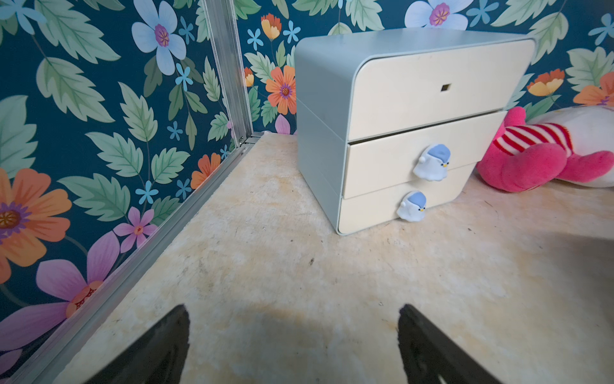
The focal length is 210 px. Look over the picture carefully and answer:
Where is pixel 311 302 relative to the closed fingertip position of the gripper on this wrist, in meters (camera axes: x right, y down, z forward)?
(0.009, 0.041, 0.096)

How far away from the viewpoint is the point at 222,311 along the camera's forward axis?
188 millimetres

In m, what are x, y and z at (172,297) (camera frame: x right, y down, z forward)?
(-0.121, 0.092, 0.202)

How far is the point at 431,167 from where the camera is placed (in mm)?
198

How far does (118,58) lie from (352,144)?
0.956ft

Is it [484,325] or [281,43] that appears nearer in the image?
[484,325]

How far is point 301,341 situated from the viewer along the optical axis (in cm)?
16.9

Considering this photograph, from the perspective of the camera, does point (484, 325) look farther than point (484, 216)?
No

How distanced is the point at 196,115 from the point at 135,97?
0.352ft

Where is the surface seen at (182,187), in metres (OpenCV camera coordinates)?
(-0.201, -0.008, 0.364)

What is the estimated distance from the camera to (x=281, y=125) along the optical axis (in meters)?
0.494

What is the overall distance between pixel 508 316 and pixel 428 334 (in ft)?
0.549

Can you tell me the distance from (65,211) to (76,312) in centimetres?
9.6

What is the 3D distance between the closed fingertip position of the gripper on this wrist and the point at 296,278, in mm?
116

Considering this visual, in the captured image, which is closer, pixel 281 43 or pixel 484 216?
pixel 484 216

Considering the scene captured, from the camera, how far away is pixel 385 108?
16.6 centimetres

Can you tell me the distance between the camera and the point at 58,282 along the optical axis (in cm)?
22.1

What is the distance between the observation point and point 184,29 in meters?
0.338

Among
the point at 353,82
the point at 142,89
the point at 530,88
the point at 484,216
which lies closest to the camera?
the point at 353,82

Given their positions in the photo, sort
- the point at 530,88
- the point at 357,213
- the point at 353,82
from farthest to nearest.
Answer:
1. the point at 530,88
2. the point at 357,213
3. the point at 353,82

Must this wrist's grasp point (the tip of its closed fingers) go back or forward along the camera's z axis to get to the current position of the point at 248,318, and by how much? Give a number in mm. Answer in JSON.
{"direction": "forward", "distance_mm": 88}

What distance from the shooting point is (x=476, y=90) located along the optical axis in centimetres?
18.2

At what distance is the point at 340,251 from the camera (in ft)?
0.749

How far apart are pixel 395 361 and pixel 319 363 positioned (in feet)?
0.182

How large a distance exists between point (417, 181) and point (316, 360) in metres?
0.181

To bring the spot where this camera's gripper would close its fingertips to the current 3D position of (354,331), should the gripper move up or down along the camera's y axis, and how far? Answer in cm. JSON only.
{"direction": "down", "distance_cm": 5.4}

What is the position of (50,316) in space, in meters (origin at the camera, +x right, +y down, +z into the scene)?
(-0.255, 0.118, 0.217)
